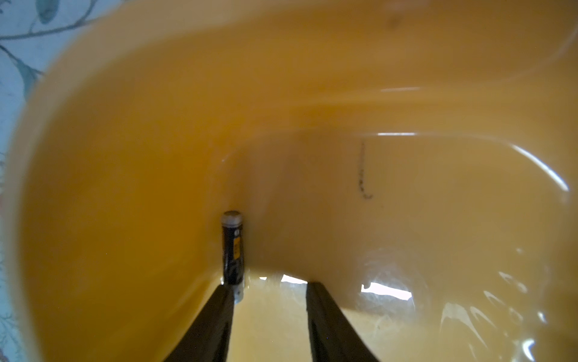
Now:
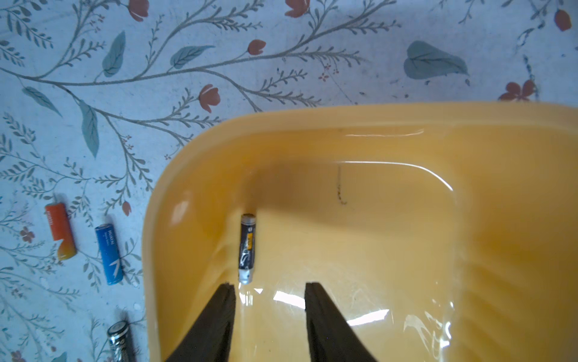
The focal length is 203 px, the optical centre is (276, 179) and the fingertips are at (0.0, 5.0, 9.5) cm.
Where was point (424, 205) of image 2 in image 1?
[504, 202]
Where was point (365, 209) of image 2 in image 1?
[401, 207]
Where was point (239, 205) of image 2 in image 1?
[217, 201]
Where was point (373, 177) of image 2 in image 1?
[420, 157]
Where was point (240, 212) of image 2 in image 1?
[220, 210]
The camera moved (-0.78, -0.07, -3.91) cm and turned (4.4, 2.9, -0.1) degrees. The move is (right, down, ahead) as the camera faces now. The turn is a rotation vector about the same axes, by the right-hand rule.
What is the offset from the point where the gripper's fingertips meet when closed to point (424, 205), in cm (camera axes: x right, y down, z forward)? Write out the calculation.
Match in image 1: (504, 202)
Lens distortion: small
With the camera's turn undone = (504, 202) rotated by (-4.4, -2.9, 0.1) degrees = (484, 217)
Disparity in x = 484 - 424 = 60 px
Pixels from centre = 484 - 276 = 208 px
Depth = (focal length * move right - pixels from centre * move ahead) / disparity = (203 * (-0.78) - 208 * (-3.91)) / 60 = (-158.34 - (-813.28)) / 60 = 654.94 / 60 = 10.9 cm
Right of the camera = (x - centre x) * depth / focal length = (424 - 276) * 10.9 / 203 = 7.9 cm
Down from the camera = (y - centre y) * depth / focal length = (205 - 179) * 10.9 / 203 = 1.4 cm
Offset = (right, down, depth) - fingertips = (7.9, 1.4, 10.9) - (0.0, 5.0, 9.5) = (7.9, -3.6, 1.4) cm
Would the fingertips close on that exact spot? no
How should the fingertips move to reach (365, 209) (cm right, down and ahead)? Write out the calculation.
Match in image 1: (401, 207)
Lens distortion: small
With the camera's turn undone = (401, 207) rotated by (-4.4, -2.9, 0.1) degrees = (389, 222)
Disparity in x = 389 - 365 = 24 px
Pixels from centre = 389 - 276 = 113 px
Depth = (focal length * move right - pixels from centre * move ahead) / disparity = (203 * (-0.78) - 113 * (-3.91)) / 24 = (-158.34 - (-441.83)) / 24 = 283.49 / 24 = 11.8 cm
Right of the camera = (x - centre x) * depth / focal length = (365 - 276) * 11.8 / 203 = 5.2 cm
Down from the camera = (y - centre y) * depth / focal length = (209 - 179) * 11.8 / 203 = 1.7 cm
Offset = (right, down, depth) - fingertips = (5.2, 1.7, 11.8) - (0.0, 5.0, 9.5) = (5.2, -3.3, 2.3) cm
Would the fingertips close on that exact spot? no
